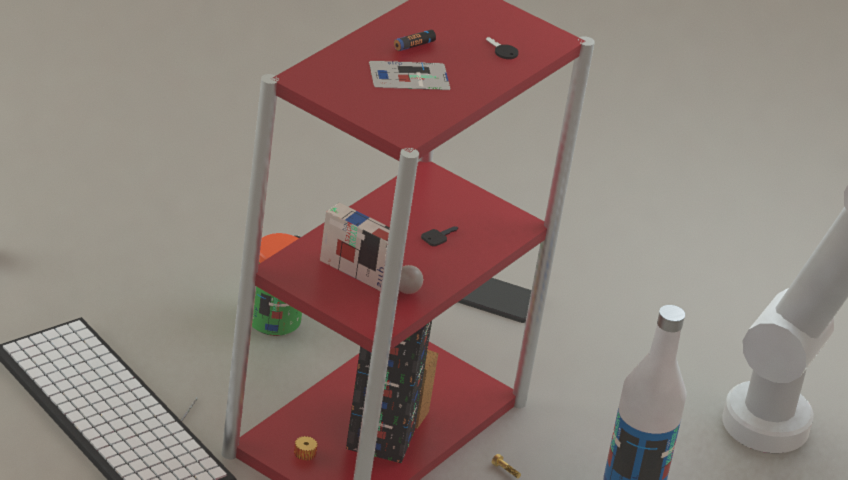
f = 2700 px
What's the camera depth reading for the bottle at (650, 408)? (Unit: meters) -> 3.17 metres
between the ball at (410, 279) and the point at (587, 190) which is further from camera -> the point at (587, 190)
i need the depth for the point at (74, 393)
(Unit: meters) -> 3.32 metres
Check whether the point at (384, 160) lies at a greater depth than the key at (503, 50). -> yes
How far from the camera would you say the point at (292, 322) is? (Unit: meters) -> 3.48 metres
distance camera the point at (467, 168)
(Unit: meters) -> 3.86 metres
